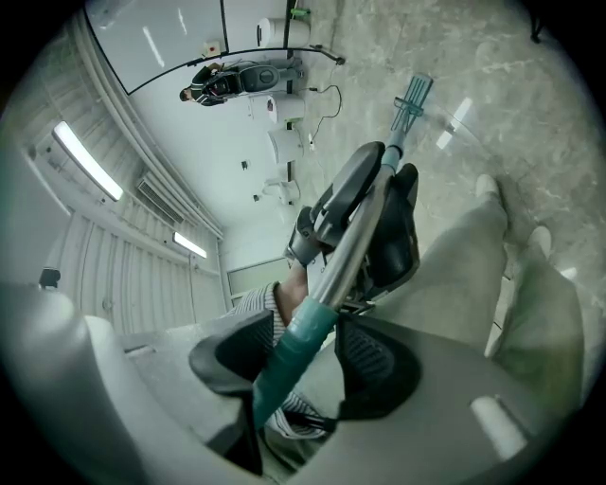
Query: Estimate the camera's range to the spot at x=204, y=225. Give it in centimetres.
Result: 340.6 cm
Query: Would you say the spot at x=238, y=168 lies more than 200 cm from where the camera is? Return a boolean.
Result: true
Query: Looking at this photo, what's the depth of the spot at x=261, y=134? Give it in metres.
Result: 2.207 m
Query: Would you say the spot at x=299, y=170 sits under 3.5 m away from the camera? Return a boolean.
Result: true
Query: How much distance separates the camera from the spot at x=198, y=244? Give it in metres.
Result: 3.202 m
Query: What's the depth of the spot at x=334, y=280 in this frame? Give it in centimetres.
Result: 8.6 cm
